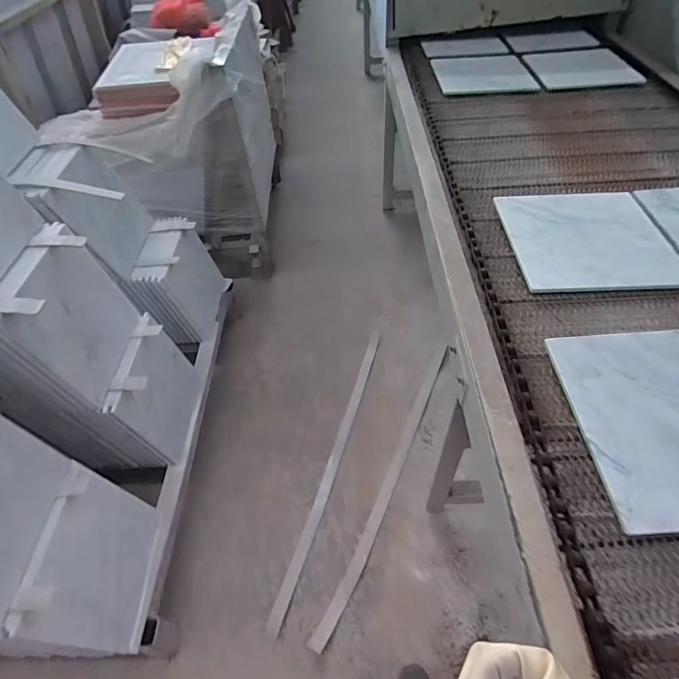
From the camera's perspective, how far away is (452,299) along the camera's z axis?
80.1 centimetres

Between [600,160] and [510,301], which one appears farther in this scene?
[600,160]

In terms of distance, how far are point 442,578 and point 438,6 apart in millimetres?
1903

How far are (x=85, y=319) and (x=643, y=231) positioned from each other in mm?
1220

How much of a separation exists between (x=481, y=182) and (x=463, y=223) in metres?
0.183

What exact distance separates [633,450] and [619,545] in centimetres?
12.3

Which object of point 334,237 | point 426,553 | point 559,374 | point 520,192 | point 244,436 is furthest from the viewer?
point 334,237

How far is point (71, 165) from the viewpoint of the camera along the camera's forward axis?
1.199m

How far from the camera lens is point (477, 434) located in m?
0.673

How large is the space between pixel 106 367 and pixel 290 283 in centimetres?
97.4

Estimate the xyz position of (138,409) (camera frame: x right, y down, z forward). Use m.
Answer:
(-0.507, 0.176, 1.093)

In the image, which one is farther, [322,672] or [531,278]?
[322,672]

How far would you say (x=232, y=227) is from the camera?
5.546 feet

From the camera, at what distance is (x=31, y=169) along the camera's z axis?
1.111 meters

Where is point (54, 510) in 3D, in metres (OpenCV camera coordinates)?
(-0.557, 0.335, 0.848)

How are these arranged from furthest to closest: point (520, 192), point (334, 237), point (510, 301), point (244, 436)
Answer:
point (334, 237) → point (244, 436) → point (520, 192) → point (510, 301)

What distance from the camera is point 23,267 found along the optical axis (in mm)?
866

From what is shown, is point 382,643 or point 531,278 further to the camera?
point 382,643

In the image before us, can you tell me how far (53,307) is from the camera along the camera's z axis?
0.912 meters

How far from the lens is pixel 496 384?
0.680m

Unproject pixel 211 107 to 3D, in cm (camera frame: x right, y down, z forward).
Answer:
(-39.4, -71.6, 133.7)

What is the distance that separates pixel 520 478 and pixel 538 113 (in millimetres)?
1122

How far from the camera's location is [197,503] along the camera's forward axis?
1248 mm
